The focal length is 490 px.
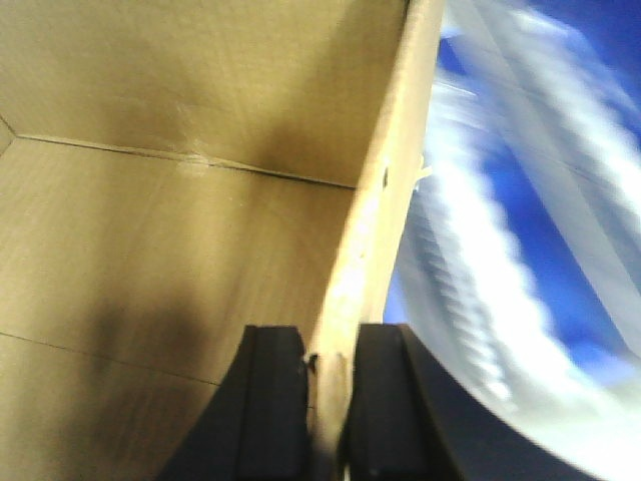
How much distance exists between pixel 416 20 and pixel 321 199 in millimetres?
186

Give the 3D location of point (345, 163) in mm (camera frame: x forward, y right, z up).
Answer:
(326, 17, 39)

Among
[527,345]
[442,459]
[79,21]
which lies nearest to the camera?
[442,459]

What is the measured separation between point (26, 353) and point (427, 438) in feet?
0.968

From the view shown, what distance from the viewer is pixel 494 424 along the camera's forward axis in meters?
0.074

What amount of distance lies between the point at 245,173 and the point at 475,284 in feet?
0.638

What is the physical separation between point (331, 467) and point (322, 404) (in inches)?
0.48

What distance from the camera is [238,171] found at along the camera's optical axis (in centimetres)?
35.8

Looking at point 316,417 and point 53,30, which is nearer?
point 316,417

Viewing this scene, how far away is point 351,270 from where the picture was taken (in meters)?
0.109

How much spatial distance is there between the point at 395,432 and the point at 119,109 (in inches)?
12.19

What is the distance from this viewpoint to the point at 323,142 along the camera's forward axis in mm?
313

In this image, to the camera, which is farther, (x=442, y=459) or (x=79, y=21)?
(x=79, y=21)

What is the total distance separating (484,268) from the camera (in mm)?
390

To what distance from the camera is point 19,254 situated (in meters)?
0.329

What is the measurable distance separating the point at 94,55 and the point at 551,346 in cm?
35.4

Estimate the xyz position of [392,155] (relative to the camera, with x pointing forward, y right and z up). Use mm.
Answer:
(143, 21, 19)

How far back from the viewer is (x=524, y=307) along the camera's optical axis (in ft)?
1.212

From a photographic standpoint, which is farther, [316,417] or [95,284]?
[95,284]

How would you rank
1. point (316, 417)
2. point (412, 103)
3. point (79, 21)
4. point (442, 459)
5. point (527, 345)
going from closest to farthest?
point (442, 459) → point (316, 417) → point (412, 103) → point (79, 21) → point (527, 345)

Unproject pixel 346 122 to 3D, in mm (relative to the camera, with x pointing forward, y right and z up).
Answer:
(294, 16, 60)

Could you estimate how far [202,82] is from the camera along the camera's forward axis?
293 mm

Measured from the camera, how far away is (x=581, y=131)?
508 millimetres
